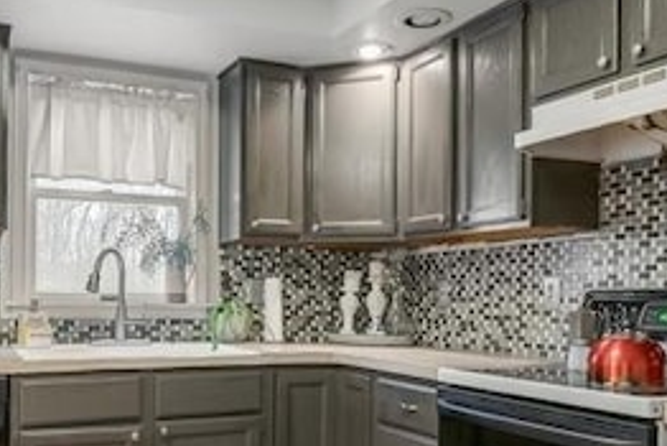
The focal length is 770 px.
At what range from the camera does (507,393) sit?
2.06 m

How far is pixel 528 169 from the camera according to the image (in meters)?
2.69

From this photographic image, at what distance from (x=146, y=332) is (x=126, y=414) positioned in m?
0.76

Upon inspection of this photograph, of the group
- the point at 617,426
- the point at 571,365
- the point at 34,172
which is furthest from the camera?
the point at 34,172

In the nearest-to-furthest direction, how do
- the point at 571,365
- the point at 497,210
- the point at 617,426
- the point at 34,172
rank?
1. the point at 617,426
2. the point at 571,365
3. the point at 497,210
4. the point at 34,172

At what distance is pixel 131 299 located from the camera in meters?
3.37

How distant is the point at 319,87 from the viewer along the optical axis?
11.4ft

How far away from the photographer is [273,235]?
132 inches

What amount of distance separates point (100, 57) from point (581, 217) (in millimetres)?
2105

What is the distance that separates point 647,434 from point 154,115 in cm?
259

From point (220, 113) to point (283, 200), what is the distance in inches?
21.6

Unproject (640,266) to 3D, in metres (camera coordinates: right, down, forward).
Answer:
(1.00, 0.15, 2.63)

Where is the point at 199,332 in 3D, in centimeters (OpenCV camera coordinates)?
(-62, 51, 347)

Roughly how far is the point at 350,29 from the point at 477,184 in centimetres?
78

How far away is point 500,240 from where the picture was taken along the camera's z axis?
3.24 metres

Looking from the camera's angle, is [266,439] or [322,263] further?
[322,263]

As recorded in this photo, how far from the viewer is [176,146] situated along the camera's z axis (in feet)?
11.8

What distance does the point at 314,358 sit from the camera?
2941mm

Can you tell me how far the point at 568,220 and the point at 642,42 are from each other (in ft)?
2.17

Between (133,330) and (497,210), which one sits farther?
(133,330)

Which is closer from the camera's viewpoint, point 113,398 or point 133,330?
point 113,398

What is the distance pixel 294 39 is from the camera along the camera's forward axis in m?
3.18

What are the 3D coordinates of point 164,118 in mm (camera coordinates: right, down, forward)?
(-790, -468, 3586)
